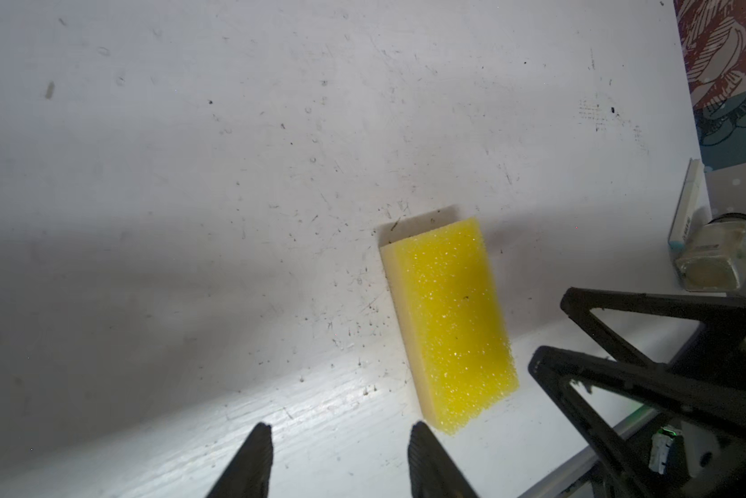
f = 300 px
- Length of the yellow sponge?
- 11.4 centimetres
